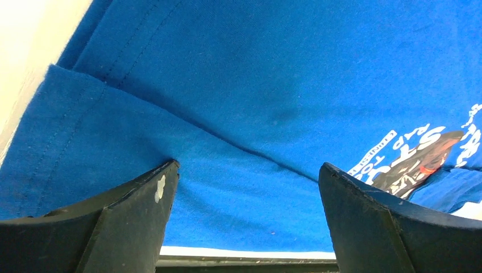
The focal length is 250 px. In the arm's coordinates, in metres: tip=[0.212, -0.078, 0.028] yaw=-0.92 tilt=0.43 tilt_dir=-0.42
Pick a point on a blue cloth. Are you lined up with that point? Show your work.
Blue cloth: at (253, 89)
Spot straight below the gripper: (235, 151)
Gap right in the picture: about 0.012 m
Gap up in the picture: about 0.042 m
Picture right, in the arm's axes = (cos(yaw), sin(yaw)) = (cos(-0.92), sin(-0.92)) = (0.606, -0.796)
Picture up, in the arm's axes = (-sin(yaw), cos(yaw)) = (0.796, 0.606)
Move = gap right * picture right + gap up * picture up = 0.012 * (0.606, -0.796) + 0.042 * (0.796, 0.606) = (0.041, 0.016) m
New position = tip + move = (0.212, -0.078) + (0.041, 0.016) = (0.253, -0.062) m
Length of the move = sqrt(0.041^2 + 0.016^2) = 0.044 m
Lined up (within 0.02 m)? 0.044 >= 0.02, so no
